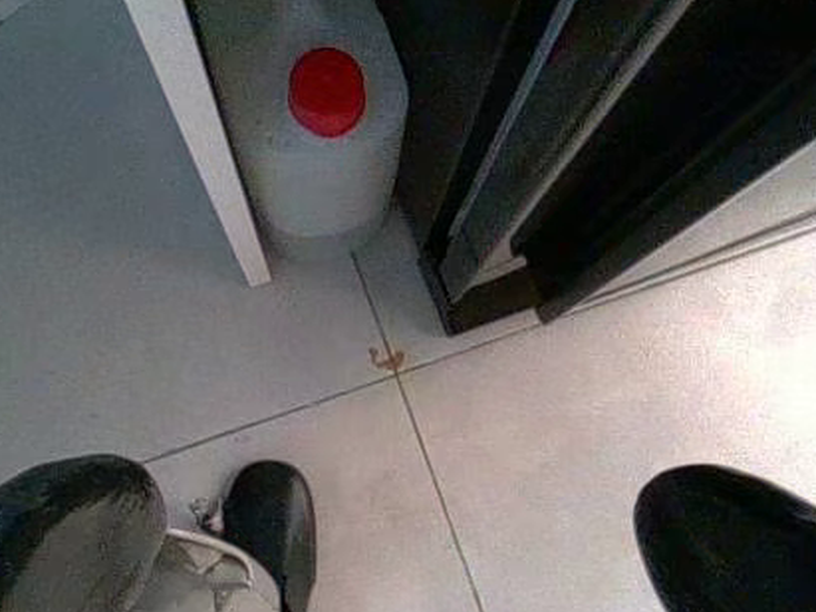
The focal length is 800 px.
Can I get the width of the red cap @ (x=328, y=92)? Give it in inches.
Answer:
1.6 in
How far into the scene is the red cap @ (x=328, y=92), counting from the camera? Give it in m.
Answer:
0.442 m
